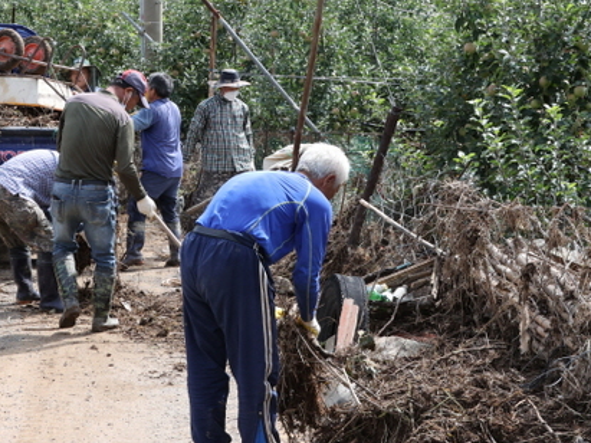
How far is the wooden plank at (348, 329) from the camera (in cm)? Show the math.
Edges: (352, 299), (341, 354)
Real size ≈ 32.1 cm
Size in pixels = sqrt((352 - 341)^2 + (354 - 299)^2) = 56 px
Focal length ≈ 1030 px
Depth = focal length * real size / size in pixels = 1030 * 32.1 / 56 = 590.4 cm
